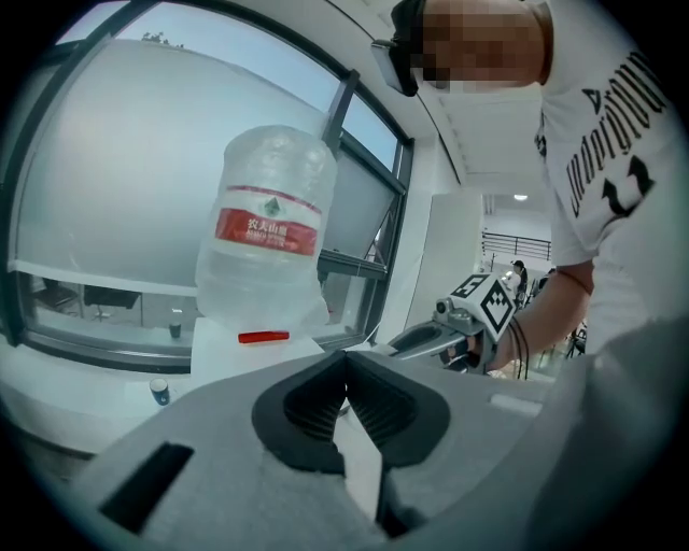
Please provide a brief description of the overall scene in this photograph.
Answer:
The photograph shows a bright indoor space beside large dark-framed windows, seen through a fisheye lens with gripper jaws in the foreground. A large transparent water container stands near the windows. On the right, a person in a white shirt is holding a device.
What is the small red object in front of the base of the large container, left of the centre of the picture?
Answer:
It is a narrow, elongated red object whose exact identity is unclear.
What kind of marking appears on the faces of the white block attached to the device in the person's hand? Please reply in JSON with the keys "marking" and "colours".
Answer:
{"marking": "square fiducial-style pattern", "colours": ["black", "white"]}
Give me the depth of the white stand at (233,350). Use metres.
Answer:
approximately 0.27 m
